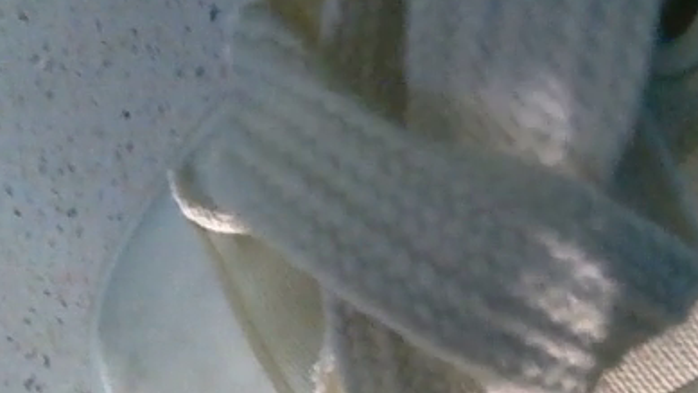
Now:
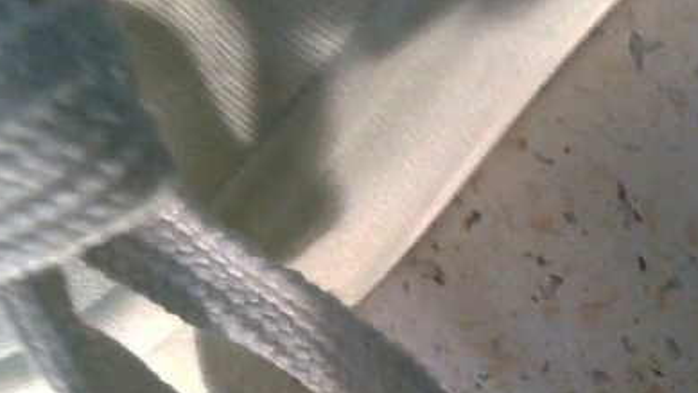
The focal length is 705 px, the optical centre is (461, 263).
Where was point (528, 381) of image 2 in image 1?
out of view
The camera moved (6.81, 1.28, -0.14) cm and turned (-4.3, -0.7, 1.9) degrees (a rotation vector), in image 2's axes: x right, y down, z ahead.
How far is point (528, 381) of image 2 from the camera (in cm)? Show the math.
In image 1: out of view, so can't triangulate
Depth ≈ 11.7 cm
